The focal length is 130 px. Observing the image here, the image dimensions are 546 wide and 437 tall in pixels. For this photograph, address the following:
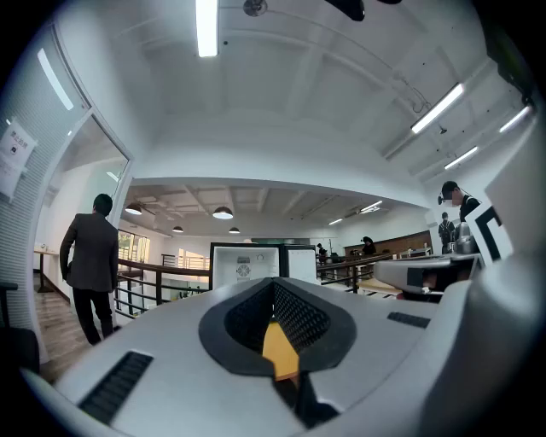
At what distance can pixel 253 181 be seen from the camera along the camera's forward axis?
66.03 inches

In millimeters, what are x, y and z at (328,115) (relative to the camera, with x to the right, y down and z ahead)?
(1170, -2030, 2089)

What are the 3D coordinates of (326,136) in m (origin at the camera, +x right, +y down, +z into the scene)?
(1.137, -1.642, 2.285)

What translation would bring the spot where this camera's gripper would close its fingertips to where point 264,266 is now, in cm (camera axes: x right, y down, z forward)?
(-5.8, 31.3, 77.8)

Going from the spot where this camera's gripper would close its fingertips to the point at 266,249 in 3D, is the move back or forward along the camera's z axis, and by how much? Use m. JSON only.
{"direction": "forward", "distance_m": 0.639}

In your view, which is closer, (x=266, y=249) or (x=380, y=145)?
(x=266, y=249)

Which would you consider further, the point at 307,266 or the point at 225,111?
the point at 225,111

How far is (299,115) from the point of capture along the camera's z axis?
2158 millimetres

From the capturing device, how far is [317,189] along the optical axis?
187.9cm

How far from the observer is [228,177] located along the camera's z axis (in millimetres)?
1586

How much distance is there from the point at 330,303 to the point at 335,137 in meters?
3.165

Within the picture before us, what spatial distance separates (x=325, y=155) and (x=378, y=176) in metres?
1.449

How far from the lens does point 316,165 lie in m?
1.955

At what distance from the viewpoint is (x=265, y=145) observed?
1870mm

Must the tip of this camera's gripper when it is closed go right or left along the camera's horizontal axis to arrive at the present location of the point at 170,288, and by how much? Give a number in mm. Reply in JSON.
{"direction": "left", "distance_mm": 1148}

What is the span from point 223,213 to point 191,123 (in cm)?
204.0

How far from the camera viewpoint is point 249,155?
5.743 feet

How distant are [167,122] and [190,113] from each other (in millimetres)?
469

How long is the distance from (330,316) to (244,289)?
59mm

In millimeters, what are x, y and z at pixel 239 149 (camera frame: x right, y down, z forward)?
(-467, -976, 1752)

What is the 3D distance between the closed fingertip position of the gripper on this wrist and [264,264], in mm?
839

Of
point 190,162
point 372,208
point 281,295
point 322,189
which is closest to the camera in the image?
point 281,295

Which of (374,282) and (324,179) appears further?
(324,179)

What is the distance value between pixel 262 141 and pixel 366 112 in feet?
7.549

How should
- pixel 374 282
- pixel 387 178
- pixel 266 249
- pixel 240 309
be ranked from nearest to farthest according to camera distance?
pixel 240 309
pixel 266 249
pixel 374 282
pixel 387 178

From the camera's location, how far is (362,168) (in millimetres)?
2235

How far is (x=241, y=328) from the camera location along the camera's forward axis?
64mm
